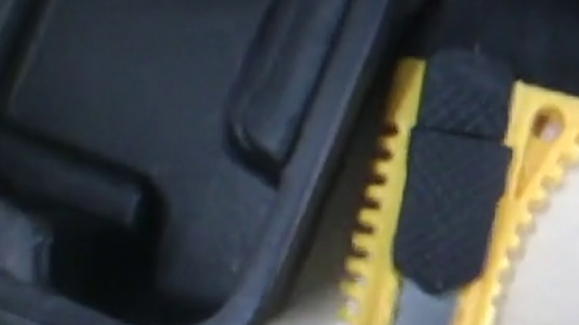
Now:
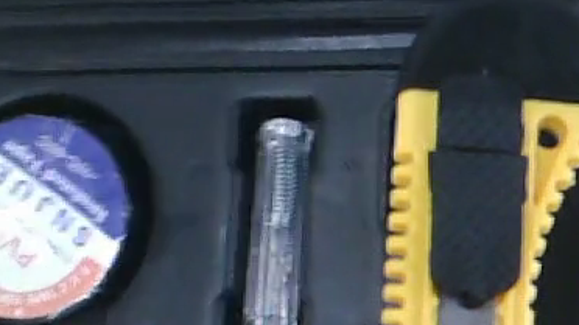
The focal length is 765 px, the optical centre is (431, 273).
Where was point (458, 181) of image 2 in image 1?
moved
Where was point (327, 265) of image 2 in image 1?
out of view
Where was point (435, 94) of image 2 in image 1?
moved
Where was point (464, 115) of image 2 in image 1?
moved
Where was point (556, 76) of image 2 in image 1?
moved
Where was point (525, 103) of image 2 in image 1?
moved
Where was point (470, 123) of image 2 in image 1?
moved
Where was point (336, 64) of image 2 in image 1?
out of view
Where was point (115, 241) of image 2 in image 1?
out of view
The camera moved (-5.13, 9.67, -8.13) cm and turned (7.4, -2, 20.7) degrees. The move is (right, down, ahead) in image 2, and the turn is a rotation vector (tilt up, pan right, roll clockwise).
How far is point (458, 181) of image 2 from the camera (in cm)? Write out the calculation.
In image 1: it moved, so can't triangulate
Estimated depth ≈ 11.0 cm
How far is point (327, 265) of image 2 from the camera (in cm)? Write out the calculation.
In image 1: out of view, so can't triangulate
Estimated depth ≈ 17.9 cm
